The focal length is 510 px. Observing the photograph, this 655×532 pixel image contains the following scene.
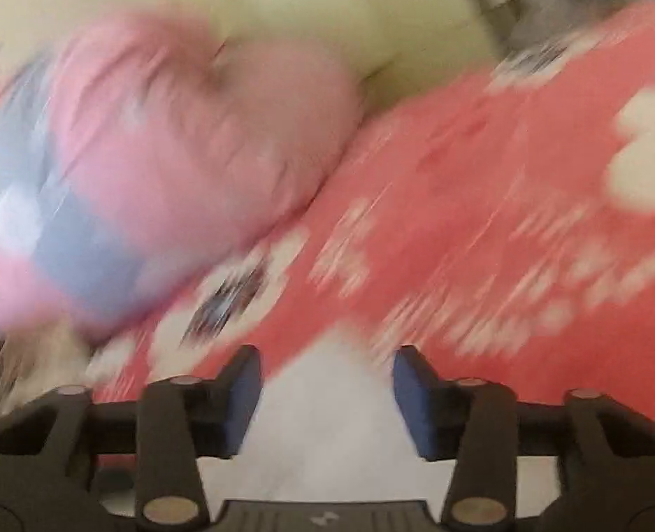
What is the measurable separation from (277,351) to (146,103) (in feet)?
1.401

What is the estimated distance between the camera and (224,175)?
2.210 ft

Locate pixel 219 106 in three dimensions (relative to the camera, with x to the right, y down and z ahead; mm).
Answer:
(-154, -227, 711)

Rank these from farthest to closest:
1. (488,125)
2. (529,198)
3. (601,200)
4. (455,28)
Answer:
1. (455,28)
2. (488,125)
3. (529,198)
4. (601,200)

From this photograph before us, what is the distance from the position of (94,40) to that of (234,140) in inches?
11.18

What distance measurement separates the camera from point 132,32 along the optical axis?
694mm

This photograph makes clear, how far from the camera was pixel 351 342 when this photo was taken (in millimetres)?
363

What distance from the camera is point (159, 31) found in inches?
28.58

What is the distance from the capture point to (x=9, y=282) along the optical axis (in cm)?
67.8

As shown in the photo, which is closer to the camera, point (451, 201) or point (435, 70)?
point (451, 201)

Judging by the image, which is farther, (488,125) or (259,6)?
(259,6)

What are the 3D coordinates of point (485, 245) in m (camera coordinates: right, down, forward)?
(0.114, -0.014, 0.363)

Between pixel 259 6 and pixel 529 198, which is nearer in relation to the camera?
pixel 529 198

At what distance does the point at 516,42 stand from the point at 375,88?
55.7cm

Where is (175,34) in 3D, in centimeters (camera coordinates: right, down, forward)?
(-24.7, -37.2, 75.8)

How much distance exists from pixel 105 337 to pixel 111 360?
0.299ft

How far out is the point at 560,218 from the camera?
32.9 centimetres

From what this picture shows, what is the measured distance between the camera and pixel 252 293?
0.564 m

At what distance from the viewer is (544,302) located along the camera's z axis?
278mm

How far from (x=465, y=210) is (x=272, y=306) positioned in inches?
8.08

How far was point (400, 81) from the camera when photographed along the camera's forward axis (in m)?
1.784

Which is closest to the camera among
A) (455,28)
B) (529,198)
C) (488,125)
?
(529,198)

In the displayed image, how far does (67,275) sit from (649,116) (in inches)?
28.48
